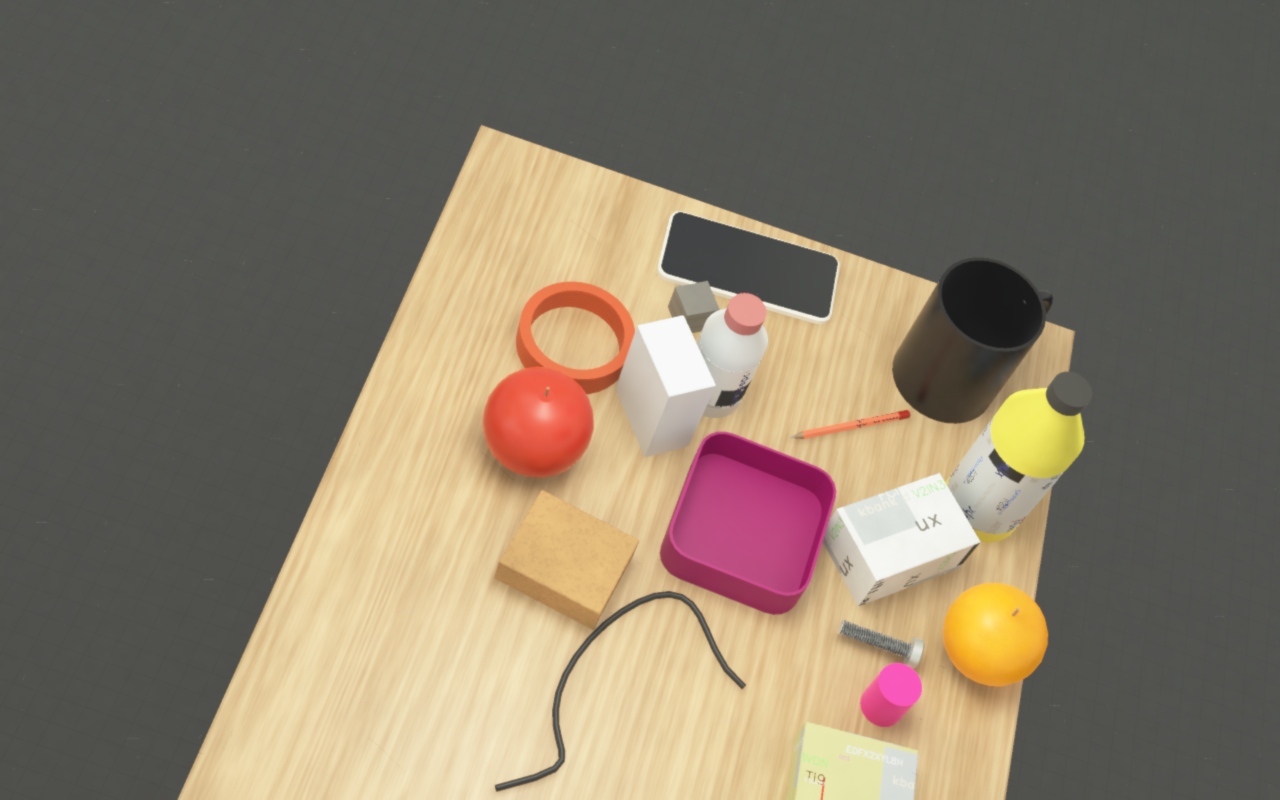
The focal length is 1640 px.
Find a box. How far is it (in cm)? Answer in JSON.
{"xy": [566, 559], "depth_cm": 119.7}
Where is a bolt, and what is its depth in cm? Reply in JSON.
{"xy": [885, 642], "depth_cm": 122.7}
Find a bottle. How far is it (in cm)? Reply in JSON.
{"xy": [733, 351], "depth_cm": 124.8}
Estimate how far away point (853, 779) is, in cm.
115.3
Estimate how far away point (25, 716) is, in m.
1.98
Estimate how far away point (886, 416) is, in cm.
134.8
